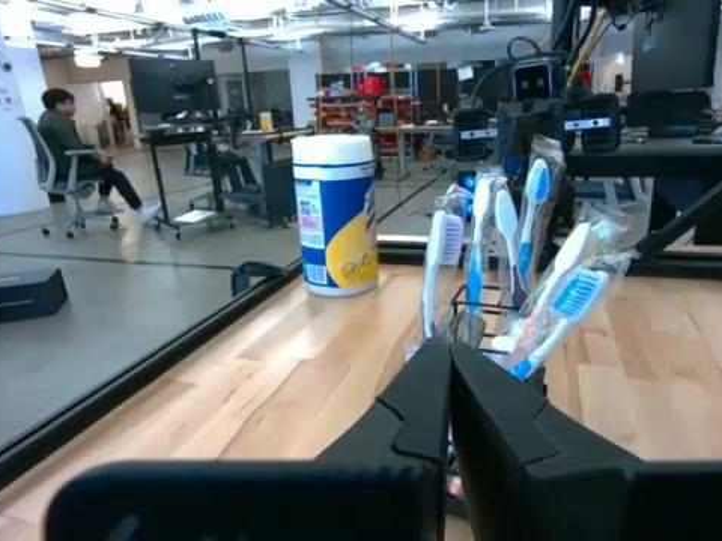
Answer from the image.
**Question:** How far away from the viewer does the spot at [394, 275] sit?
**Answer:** 79.1 centimeters

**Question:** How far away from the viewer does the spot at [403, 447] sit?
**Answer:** 6.1 centimeters

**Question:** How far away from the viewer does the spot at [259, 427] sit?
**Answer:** 43.5 centimeters

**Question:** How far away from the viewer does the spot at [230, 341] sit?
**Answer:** 60.3 centimeters

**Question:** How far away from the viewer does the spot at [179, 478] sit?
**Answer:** 3.6 centimeters

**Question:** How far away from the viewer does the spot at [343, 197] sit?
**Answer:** 68.0 centimeters

